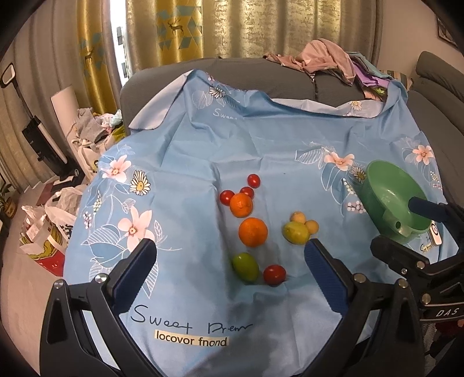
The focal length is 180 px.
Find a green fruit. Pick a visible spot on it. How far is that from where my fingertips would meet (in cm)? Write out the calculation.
Where the fingertips would meet: pixel (232, 235), depth ≈ 13.1 cm
Green fruit: pixel (245, 267), depth ≈ 22.5 cm
Ahead = object depth - fingertip depth = 22.5 - 13.1 = 9.4 cm
Right of the fingertips ≈ 1.8 cm
Down from the fingertips ≈ 7.1 cm
Distance = √(ahead² + right² + down²) = √(9.4² + 1.8² + 7.1²) = 11.9 cm
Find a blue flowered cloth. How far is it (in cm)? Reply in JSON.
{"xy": [203, 145], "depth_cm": 45.7}
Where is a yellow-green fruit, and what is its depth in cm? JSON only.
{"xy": [296, 232], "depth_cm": 25.9}
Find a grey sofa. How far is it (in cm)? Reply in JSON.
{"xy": [246, 70], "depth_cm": 53.7}
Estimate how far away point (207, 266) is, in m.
0.25
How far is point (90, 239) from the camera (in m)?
0.26
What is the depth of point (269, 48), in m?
0.78
